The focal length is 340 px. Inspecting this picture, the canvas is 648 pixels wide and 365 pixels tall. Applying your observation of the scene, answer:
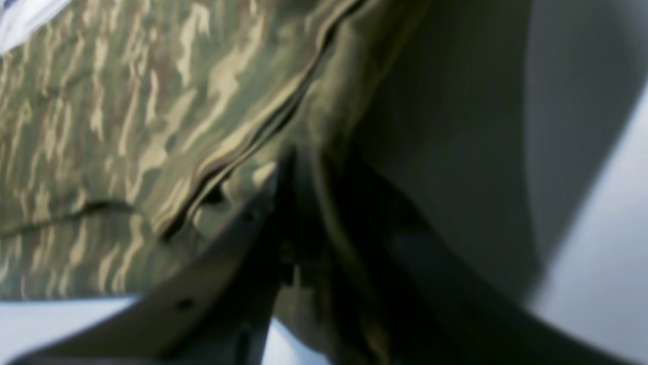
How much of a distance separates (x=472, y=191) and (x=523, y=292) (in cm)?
4.2

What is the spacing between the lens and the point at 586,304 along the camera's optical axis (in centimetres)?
11.5

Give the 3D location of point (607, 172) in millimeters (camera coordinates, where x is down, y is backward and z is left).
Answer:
(-4, -121, -103)

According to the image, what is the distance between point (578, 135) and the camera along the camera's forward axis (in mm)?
129

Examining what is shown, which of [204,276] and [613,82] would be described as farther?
[613,82]

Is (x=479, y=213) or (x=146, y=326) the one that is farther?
(x=479, y=213)

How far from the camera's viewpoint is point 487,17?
14.5cm

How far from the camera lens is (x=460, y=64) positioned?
14.6 centimetres

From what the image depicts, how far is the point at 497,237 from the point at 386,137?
0.204 ft

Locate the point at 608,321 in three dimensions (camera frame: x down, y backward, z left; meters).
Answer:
(0.047, -0.111, -0.096)

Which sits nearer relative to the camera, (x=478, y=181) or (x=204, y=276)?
(x=204, y=276)

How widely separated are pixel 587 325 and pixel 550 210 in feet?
0.135

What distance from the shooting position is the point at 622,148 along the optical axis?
12.1cm

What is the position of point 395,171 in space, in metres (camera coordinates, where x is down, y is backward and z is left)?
(-0.005, -0.149, -0.031)

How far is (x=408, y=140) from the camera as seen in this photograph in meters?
0.150

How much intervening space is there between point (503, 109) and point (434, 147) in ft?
0.097

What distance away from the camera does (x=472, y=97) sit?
14.1 cm

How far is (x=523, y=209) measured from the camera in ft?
0.431

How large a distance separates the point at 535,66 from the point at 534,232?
6.7cm

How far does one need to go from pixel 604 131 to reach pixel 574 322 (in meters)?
0.071

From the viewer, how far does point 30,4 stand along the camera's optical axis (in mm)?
536
